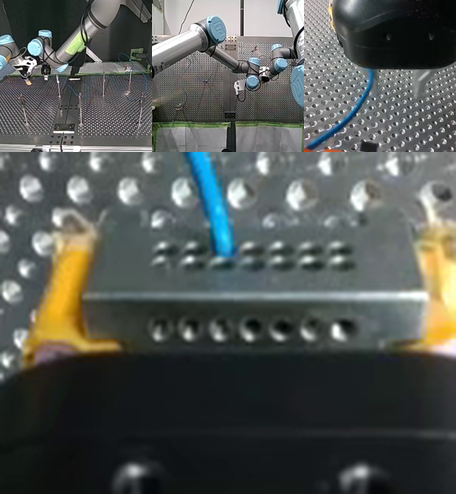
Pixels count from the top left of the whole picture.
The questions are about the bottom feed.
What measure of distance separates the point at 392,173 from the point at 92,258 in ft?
0.479

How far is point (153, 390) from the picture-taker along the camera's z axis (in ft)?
0.294

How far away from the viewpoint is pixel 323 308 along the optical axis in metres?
0.121

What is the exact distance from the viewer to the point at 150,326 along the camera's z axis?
0.124 metres

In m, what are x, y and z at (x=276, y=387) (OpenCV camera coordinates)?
(0.005, 0.007, 0.090)

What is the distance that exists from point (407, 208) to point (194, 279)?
0.485ft

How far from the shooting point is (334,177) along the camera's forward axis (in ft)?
0.859

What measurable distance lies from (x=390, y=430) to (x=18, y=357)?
0.927 ft

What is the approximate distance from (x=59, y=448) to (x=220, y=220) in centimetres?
5.8

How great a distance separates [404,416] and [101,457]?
3.0cm

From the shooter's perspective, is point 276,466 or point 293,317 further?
point 293,317

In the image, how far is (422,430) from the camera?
83 millimetres

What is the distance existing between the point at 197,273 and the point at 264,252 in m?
0.011

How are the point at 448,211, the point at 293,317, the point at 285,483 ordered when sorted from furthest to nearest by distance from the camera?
the point at 448,211
the point at 293,317
the point at 285,483

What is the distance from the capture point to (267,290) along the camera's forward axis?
0.121m

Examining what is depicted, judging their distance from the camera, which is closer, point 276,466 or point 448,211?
point 276,466

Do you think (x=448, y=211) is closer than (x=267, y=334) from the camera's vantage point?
No

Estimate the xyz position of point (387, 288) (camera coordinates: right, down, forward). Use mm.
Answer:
(22, -5, 121)

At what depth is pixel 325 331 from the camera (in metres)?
0.123

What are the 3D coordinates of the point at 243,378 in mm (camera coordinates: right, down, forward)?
(2, 6, 92)

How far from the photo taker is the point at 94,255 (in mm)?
130

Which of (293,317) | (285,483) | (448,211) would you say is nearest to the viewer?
(285,483)

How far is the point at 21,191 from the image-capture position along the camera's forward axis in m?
0.312
